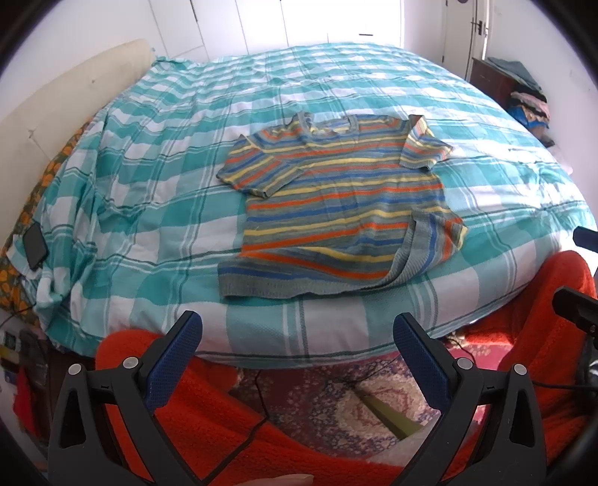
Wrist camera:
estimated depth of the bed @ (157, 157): 21.4 in
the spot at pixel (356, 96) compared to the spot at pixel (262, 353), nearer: the spot at pixel (262, 353)
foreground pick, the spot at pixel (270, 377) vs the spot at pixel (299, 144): the spot at pixel (299, 144)
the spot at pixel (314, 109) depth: 23.0 in
